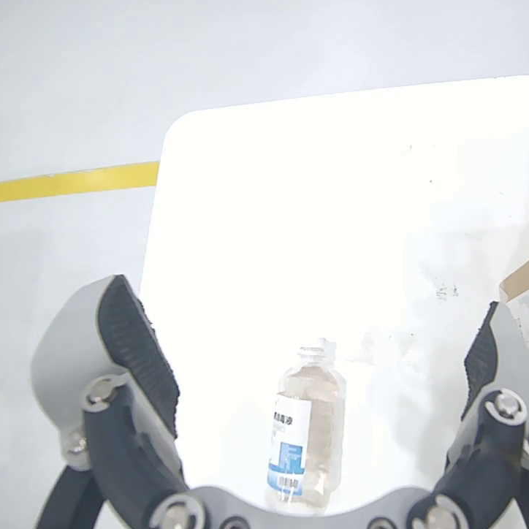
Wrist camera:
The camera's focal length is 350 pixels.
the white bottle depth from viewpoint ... 33.9 centimeters
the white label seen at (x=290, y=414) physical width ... 3.9 centimeters
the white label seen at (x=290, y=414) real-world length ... 9.0 centimeters
